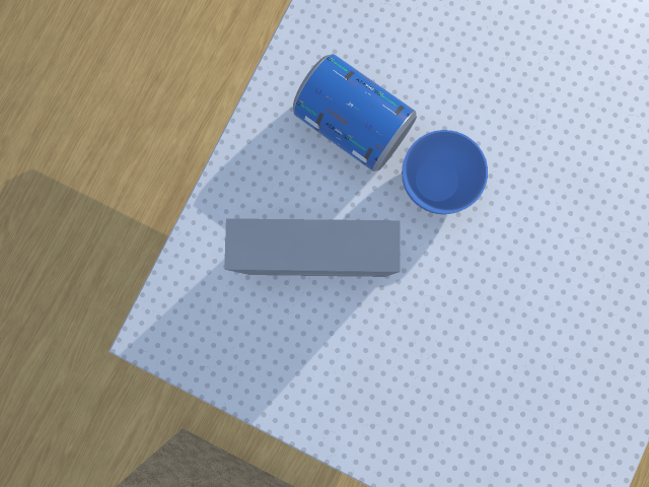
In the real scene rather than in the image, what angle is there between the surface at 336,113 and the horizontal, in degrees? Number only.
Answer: 32
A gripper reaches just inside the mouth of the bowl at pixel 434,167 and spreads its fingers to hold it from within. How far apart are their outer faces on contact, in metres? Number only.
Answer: 0.082
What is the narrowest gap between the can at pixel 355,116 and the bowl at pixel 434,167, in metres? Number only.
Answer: 0.013
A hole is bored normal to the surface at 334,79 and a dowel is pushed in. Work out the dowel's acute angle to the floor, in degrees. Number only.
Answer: 82
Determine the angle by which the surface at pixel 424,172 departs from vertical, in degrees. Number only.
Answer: 89
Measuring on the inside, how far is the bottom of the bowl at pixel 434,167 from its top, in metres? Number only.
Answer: 0.041
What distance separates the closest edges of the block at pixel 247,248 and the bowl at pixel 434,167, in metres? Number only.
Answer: 0.040
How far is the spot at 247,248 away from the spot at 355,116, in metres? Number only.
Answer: 0.171
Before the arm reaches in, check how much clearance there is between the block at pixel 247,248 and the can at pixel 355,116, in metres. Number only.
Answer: 0.064
